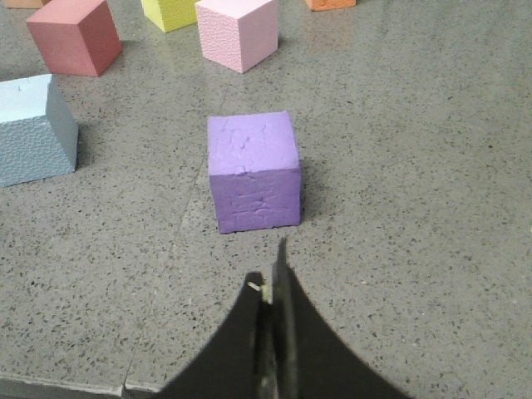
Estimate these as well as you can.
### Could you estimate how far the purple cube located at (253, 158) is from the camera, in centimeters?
That's 26.1 centimeters.

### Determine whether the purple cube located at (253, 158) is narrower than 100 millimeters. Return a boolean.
True

